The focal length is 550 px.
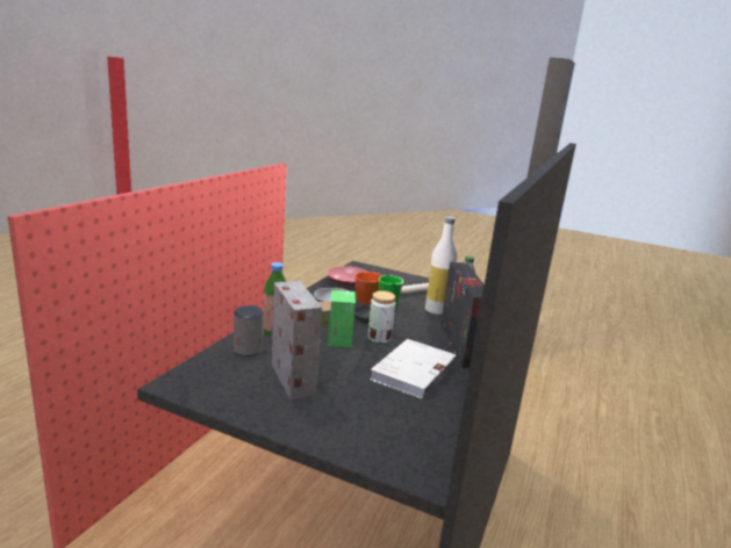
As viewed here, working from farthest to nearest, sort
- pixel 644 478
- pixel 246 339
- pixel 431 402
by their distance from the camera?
pixel 644 478, pixel 246 339, pixel 431 402

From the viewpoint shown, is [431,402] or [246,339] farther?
[246,339]

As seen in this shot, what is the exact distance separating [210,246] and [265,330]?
0.493 meters

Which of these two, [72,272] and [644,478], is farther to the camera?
[644,478]

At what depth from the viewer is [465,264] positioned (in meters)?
1.580

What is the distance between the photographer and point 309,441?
107.8 cm

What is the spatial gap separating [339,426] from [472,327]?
1.430ft

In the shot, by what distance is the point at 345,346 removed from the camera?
1.460m

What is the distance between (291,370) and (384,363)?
256 millimetres

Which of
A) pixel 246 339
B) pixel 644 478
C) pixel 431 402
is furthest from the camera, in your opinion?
pixel 644 478

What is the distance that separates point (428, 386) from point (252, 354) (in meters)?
0.440

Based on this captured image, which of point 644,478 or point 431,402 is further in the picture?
point 644,478

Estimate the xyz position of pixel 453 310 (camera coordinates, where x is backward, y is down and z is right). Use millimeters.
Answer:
(-1517, 102, 243)

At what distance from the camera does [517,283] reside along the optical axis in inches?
40.28

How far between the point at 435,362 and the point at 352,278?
2.142 ft

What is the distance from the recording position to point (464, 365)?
1406 mm

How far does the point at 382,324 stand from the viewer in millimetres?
1474

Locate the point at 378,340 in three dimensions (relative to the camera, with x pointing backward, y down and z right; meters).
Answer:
(-1.491, 0.182, 0.035)

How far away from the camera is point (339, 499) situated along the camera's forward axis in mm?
1799

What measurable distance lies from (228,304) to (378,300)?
2.501 ft

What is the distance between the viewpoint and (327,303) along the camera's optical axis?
160.1cm

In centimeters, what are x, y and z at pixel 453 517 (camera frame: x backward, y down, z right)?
(-93.1, 41.1, 14.9)

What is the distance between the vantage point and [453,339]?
1.501 m
